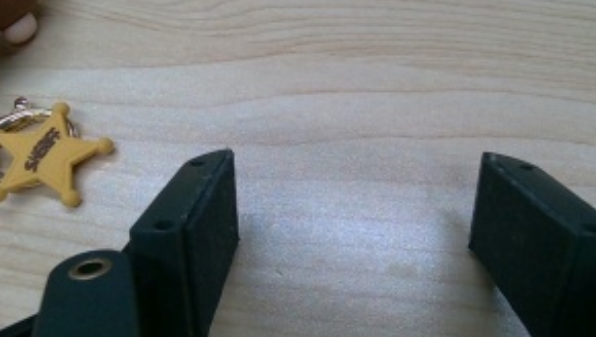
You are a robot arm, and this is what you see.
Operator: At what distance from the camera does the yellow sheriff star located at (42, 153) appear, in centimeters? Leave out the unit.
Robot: 11.5
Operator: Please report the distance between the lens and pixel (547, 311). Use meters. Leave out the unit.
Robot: 0.068
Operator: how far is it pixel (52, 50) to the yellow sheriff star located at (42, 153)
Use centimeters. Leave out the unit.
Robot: 4.2
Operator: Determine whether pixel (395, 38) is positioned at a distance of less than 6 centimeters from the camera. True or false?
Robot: False
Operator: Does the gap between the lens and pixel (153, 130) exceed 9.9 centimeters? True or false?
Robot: True
